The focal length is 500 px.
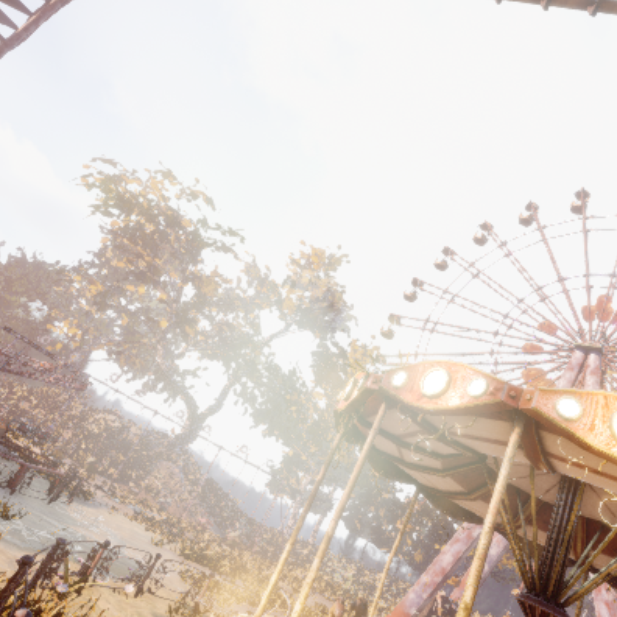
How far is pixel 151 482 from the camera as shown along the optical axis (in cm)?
4411

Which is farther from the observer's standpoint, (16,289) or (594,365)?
(16,289)

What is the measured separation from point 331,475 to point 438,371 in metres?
77.3

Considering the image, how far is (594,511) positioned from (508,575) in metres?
52.2

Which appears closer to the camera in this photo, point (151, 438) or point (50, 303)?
point (151, 438)

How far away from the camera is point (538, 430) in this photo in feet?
17.7

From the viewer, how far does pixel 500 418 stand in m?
5.62

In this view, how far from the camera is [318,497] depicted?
73915mm

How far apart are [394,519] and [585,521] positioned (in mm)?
59652

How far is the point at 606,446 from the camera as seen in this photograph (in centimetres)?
459

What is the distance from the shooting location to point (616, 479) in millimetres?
5415

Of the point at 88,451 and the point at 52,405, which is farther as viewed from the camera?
the point at 52,405

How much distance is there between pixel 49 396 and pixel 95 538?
1665 inches

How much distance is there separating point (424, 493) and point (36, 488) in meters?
15.5

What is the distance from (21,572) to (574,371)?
147ft

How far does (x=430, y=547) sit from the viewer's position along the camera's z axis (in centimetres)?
5960

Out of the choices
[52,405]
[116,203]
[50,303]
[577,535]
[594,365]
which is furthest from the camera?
[50,303]

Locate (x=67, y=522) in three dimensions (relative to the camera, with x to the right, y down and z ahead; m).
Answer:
(-7.54, 6.75, 16.25)

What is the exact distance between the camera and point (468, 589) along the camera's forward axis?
455cm

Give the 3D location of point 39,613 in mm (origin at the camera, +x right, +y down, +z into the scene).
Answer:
(-3881, 4419, 7536)

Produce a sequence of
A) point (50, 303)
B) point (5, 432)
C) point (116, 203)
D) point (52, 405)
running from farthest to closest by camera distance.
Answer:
point (50, 303) → point (52, 405) → point (116, 203) → point (5, 432)

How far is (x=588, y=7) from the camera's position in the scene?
30.9 feet

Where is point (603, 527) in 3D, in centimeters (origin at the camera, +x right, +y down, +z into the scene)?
(513, 379, 852)
